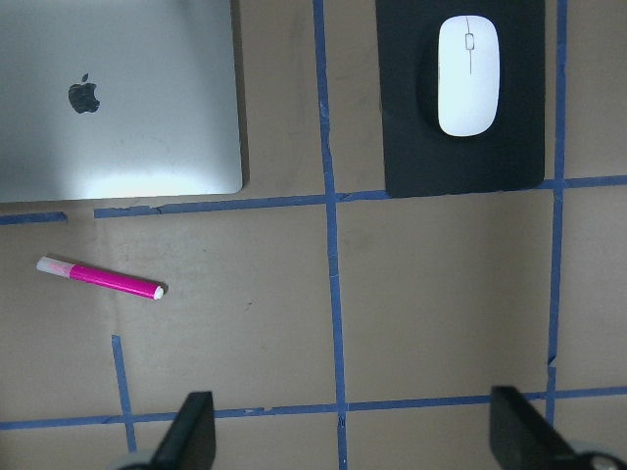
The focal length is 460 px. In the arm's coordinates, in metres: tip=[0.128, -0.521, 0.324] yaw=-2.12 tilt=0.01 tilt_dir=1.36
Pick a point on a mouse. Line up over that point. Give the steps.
Mouse: at (469, 73)
Where the gripper would land: (330, 253)
Offset right in the image: about 0.134 m
Offset up in the image: about 0.176 m
Image right, in the arm's axes = (cos(yaw), sin(yaw)) = (cos(-2.12), sin(-2.12)) = (-0.522, -0.853)
Image up, in the arm's axes = (-sin(yaw), cos(yaw)) = (0.853, -0.522)
Move = offset right * image right + offset up * image up = 0.134 * (-0.522, -0.853) + 0.176 * (0.853, -0.522) = (0.080, -0.206) m
New position = tip + move = (0.128, -0.521) + (0.080, -0.206) = (0.208, -0.727) m
Length of the move = sqrt(0.080^2 + (-0.206)^2) = 0.221 m
Lined up already (within 0.02 m)? 0.221 >= 0.02, so no
